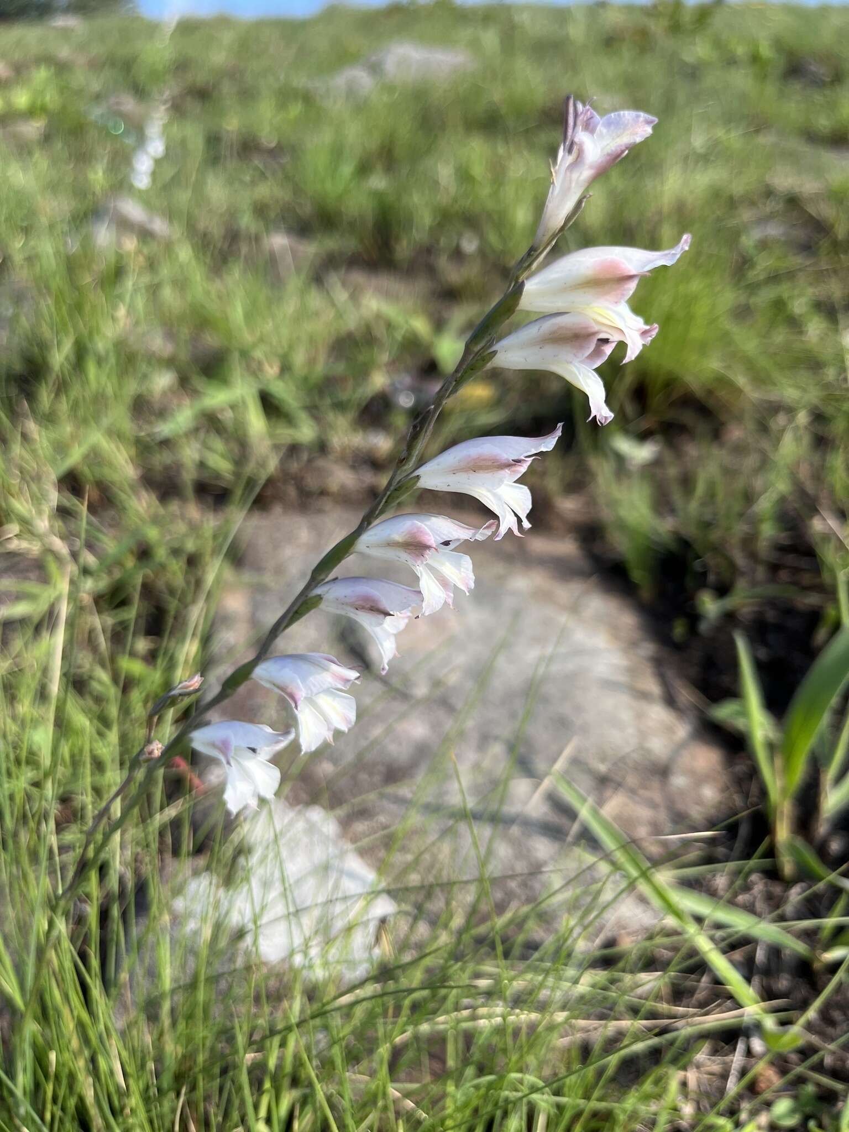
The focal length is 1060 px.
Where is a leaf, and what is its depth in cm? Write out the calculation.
Location: (756, 717)
Edge pixels: (738, 633), (772, 805)
Size in the image = √((772 − 738)² + (805 − 633)²) = 175 px
True size ≈ 8.3 cm
Depth = focal length × true size / size in the image = 1060 × 8.3 / 175 = 50.3 cm
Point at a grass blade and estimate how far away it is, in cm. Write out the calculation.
Location: (663, 897)
Edge pixels: (556, 772), (778, 1030)
Size in the image = √((778 − 556)² + (1030 − 772)²) = 340 px
True size ≈ 13.3 cm
Depth = focal length × true size / size in the image = 1060 × 13.3 / 340 = 41.5 cm
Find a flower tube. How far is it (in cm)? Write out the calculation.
Location: (595, 276)
Edge pixels: (522, 299), (687, 247)
Size in the image = √((687 − 522)² + (299 − 247)²) = 173 px
True size ≈ 4.4 cm
Depth = focal length × true size / size in the image = 1060 × 4.4 / 173 = 27.0 cm
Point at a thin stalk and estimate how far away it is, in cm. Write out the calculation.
Location: (317, 577)
Edge pixels: (40, 968), (583, 198)
Size in the image = √((583 − 40)² + (968 − 198)²) = 942 px
True size ≈ 24.5 cm
Depth = focal length × true size / size in the image = 1060 × 24.5 / 942 = 27.6 cm
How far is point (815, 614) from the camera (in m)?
0.612
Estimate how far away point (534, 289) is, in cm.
27.5
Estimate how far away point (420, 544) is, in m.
0.280
